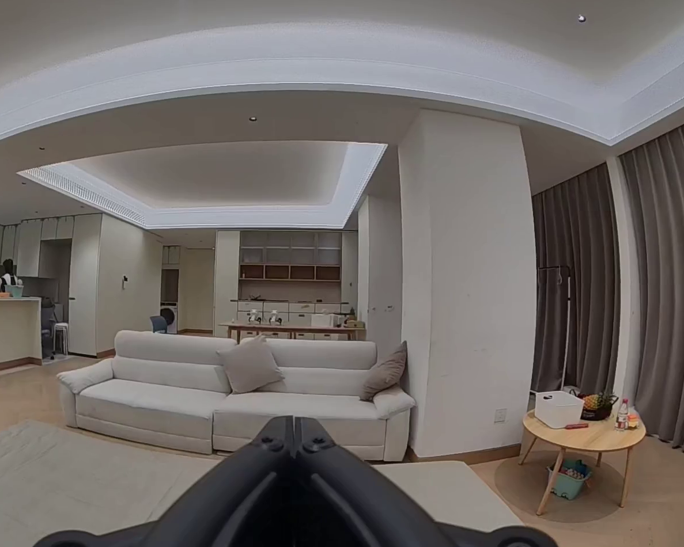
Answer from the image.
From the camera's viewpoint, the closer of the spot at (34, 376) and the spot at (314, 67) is the spot at (314, 67).
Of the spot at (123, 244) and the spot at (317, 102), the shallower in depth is the spot at (317, 102).
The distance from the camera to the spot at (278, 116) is 2.09 meters.
